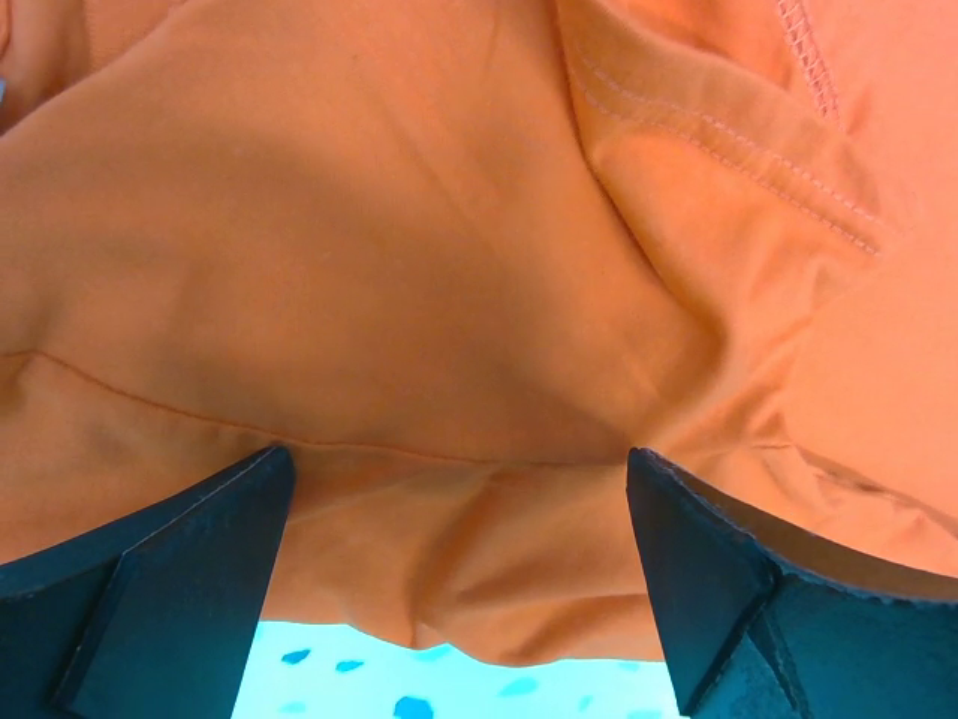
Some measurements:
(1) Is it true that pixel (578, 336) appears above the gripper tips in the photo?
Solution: Yes
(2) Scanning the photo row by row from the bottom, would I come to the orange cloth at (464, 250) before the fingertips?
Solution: No
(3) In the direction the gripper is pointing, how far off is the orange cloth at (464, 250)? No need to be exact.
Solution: About 0.03 meters
